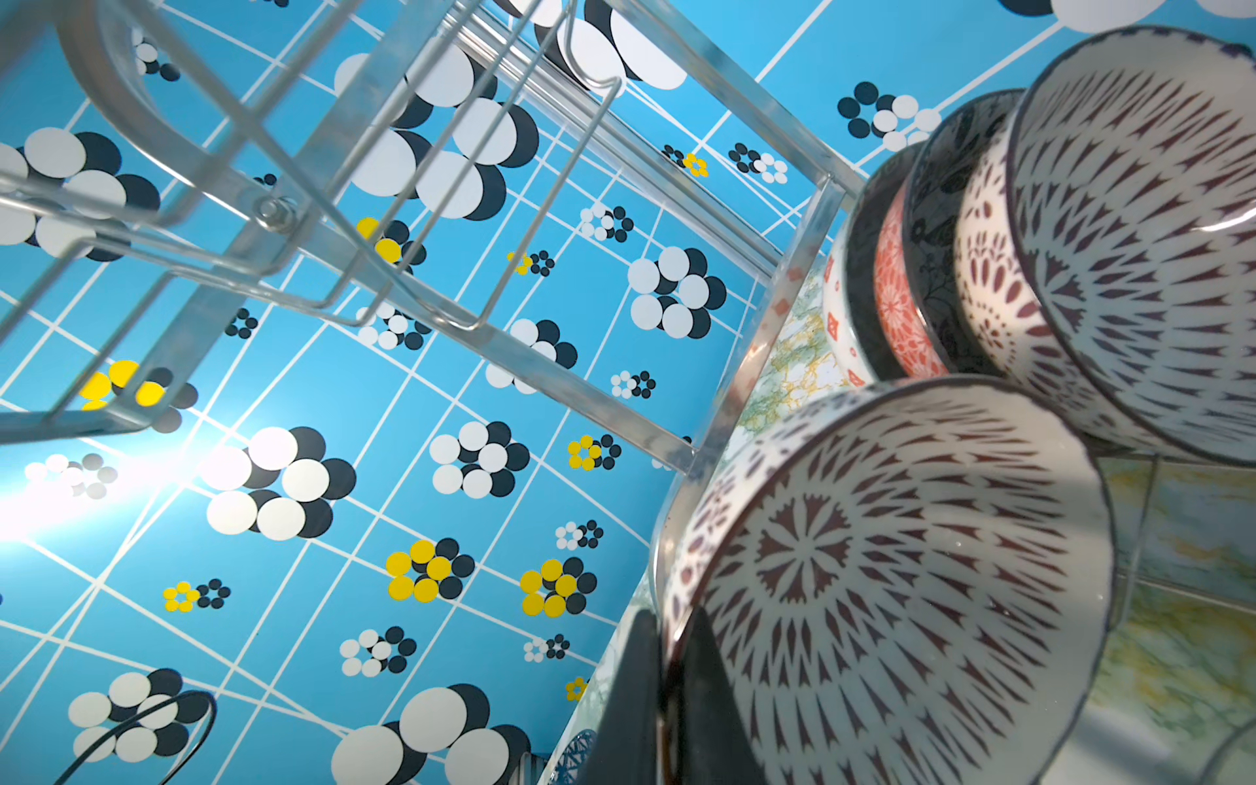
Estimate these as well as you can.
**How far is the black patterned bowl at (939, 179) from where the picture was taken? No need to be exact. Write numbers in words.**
Fifteen centimetres

